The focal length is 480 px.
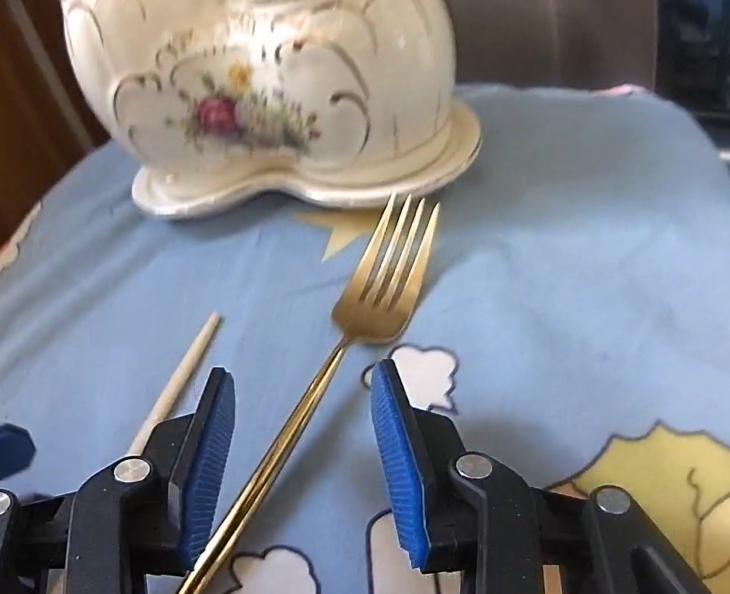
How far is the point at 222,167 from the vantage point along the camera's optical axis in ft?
0.679

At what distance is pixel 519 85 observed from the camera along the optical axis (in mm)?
400

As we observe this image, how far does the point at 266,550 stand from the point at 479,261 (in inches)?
5.03

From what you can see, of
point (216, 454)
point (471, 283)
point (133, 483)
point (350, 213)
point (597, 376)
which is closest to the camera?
point (133, 483)

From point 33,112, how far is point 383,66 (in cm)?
52.2

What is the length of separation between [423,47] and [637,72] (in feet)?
1.102

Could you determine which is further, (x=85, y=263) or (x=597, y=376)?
(x=85, y=263)

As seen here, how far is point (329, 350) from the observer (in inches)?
6.60

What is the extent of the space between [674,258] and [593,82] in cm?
30.1

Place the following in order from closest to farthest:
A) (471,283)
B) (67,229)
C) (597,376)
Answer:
(597,376), (471,283), (67,229)

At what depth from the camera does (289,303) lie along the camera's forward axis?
0.609 feet

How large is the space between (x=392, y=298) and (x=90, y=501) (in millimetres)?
127

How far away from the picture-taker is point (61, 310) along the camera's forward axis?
206 mm

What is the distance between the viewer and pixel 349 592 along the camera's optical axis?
4.33 inches

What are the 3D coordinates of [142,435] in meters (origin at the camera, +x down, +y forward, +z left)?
(0.051, 0.152, 0.078)

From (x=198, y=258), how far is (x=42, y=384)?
0.318ft

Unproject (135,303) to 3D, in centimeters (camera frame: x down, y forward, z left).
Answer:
(0.4, 20.2, 10.6)

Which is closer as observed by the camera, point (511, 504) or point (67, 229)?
point (511, 504)

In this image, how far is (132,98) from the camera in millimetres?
166

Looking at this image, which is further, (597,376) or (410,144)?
(410,144)

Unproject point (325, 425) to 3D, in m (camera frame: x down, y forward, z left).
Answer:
(0.041, 0.147, 0.012)

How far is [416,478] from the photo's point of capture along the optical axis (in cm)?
8.1

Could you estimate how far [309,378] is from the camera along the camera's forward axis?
0.161m
